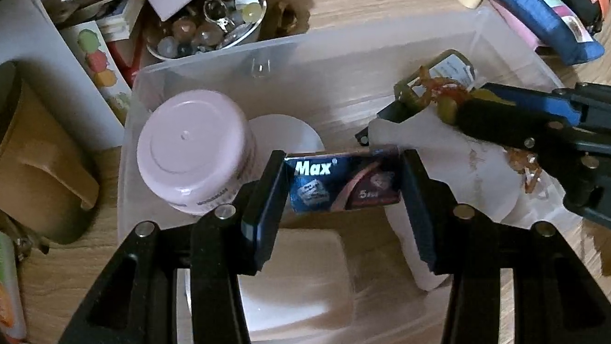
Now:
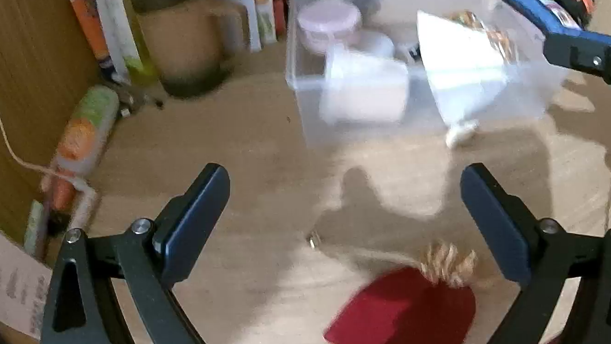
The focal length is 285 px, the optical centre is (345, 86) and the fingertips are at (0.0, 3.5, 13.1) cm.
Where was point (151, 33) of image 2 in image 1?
out of view
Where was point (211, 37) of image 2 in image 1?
[48, 184]
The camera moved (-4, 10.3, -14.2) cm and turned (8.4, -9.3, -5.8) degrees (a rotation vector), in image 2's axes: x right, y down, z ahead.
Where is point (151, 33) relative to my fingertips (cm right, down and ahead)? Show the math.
Same point in image 1: out of view, so can't triangulate
Depth ≈ 21.2 cm
Right of the camera ≈ -17.7 cm
Down from the camera ≈ -4.8 cm
From the fingertips = (right, down, depth) - fingertips = (-17.7, -4.8, 21.2) - (0.0, 3.5, 13.1) = (-17.7, -8.3, 8.1) cm
Between the fingers? no
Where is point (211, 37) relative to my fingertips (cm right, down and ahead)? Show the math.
Same point in image 1: (48, 184)
Lens distortion: too large to triangulate
Depth ≈ 24.7 cm
Right of the camera ≈ -12.8 cm
Down from the camera ≈ -4.7 cm
From the fingertips = (right, down, depth) - fingertips = (-12.8, -4.7, 24.7) - (0.0, 3.5, 13.1) = (-12.8, -8.2, 11.6) cm
Between the fingers? no
